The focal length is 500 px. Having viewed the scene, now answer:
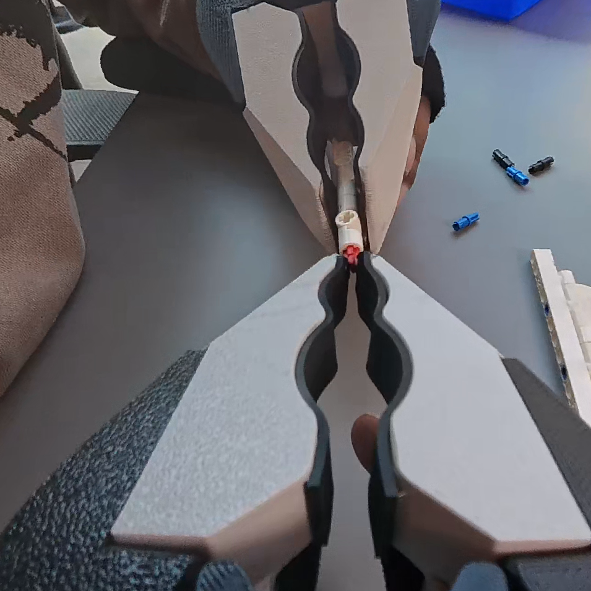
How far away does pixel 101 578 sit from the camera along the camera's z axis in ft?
0.204

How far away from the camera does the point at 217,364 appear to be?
9.5cm

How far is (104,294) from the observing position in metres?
0.247

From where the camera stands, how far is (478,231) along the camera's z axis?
24.5cm

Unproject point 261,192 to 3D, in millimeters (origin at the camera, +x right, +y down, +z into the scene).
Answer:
(-16, -58, 285)

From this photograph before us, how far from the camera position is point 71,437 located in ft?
0.653

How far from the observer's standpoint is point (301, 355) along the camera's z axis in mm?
95

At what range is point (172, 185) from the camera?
29.7 cm

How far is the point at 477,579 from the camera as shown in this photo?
0.184 feet

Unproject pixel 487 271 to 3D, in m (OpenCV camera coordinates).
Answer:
(0.093, -0.011, 0.227)

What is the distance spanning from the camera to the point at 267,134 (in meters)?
0.174
